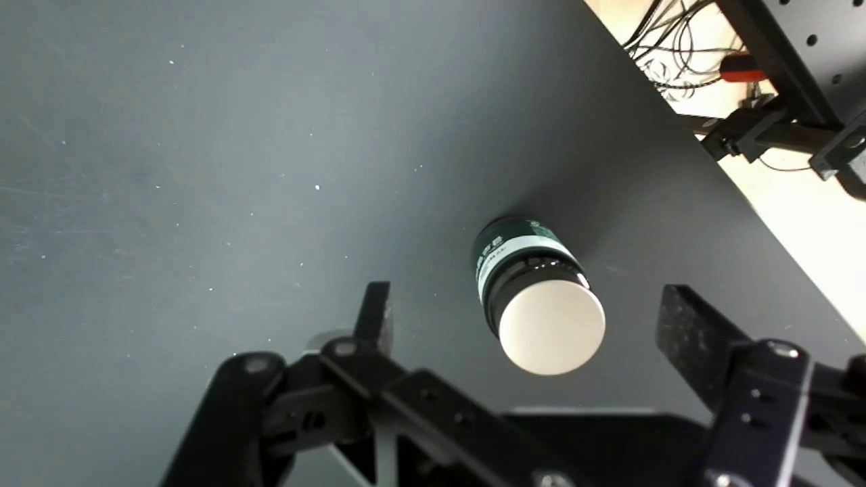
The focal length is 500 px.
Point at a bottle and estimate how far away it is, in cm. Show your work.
Pixel: (532, 264)
Edges: (485, 319), (583, 269)
Apparent span = √((583 - 485)² + (319 - 269)²) = 110 px
Physical span ≈ 6.2 cm
Distance from the camera = focal length × physical span / apparent span = 500 × 6.2 / 110 = 28.2 cm
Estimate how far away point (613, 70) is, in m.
0.331
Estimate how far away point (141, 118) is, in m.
0.338
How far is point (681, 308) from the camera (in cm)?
14.5
